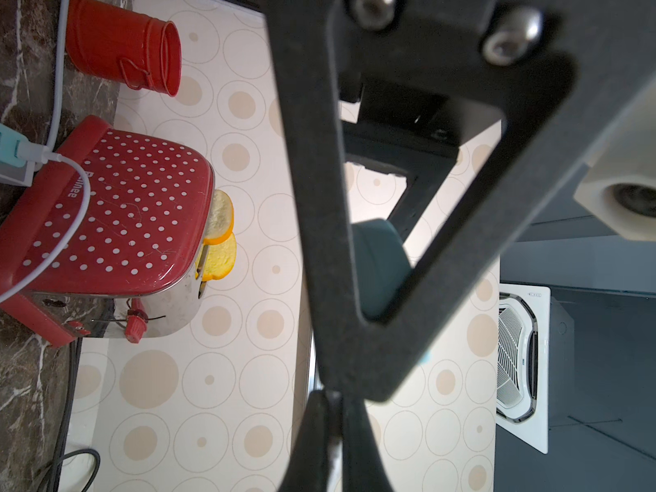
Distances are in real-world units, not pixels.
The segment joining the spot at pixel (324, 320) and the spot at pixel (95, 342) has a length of 0.675 meters.
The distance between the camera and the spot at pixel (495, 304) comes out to 0.747 meters.
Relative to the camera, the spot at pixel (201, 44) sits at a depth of 0.601 meters.
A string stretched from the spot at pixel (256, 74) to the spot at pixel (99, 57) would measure 0.320 meters.
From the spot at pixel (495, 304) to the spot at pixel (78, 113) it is 0.954 meters.
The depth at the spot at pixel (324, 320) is 0.051 meters.
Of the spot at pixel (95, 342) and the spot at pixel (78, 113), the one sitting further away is the spot at pixel (95, 342).
